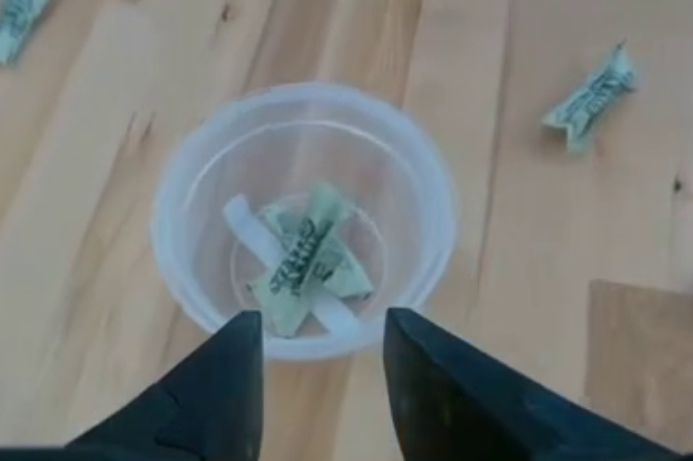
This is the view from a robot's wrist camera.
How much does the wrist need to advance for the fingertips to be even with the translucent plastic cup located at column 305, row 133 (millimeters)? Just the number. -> 145
